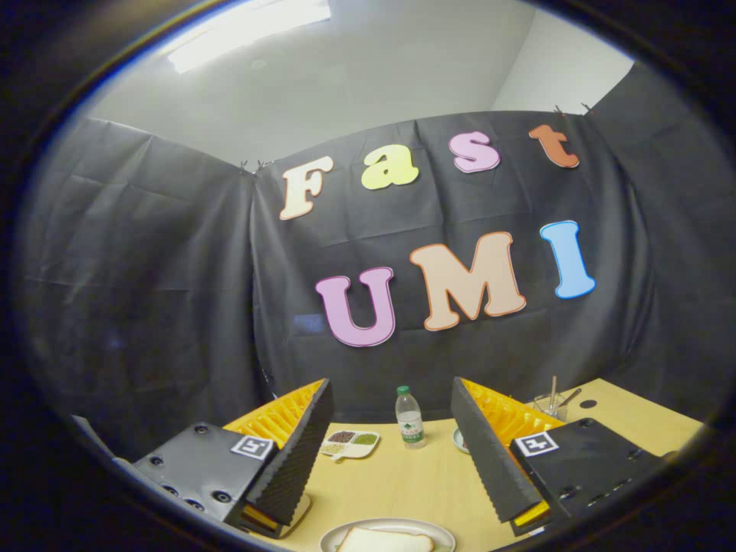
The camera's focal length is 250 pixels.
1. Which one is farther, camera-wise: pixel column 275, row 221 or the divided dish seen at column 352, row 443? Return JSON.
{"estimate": "pixel column 275, row 221"}
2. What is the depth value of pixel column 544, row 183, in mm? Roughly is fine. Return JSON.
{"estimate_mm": 761}
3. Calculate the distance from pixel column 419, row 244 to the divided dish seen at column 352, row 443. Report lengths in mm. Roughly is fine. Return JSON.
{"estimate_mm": 806}
